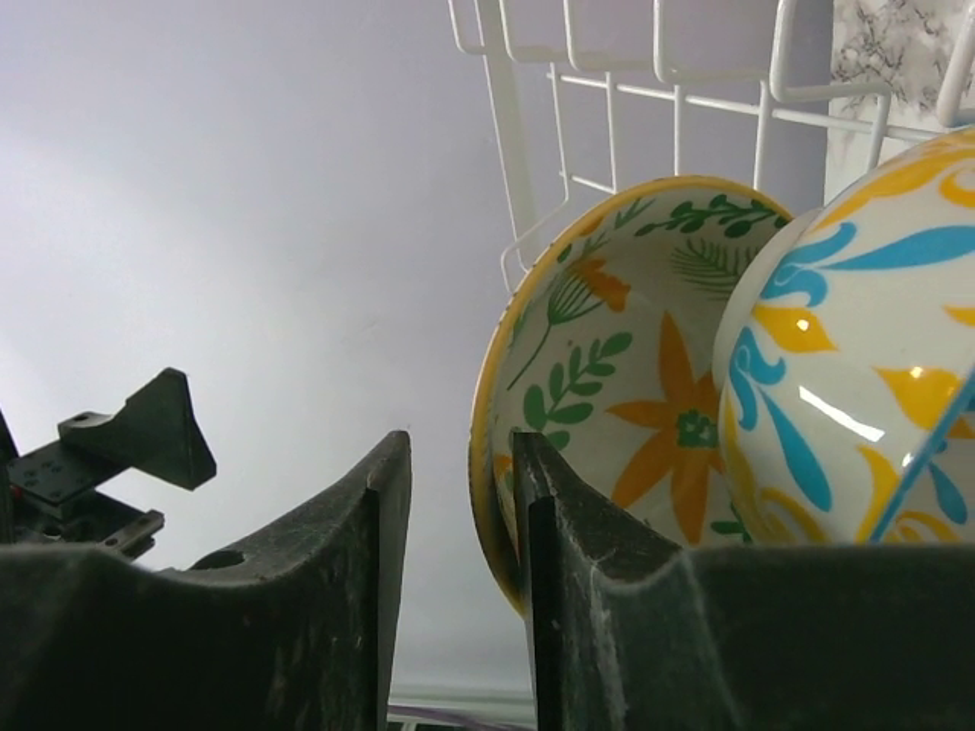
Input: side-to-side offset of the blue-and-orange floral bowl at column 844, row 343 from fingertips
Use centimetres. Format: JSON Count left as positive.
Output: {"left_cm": -5.9}
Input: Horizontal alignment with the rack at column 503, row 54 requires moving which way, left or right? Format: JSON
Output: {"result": "right"}
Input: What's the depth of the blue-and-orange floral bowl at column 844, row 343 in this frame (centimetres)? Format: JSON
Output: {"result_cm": 8.7}
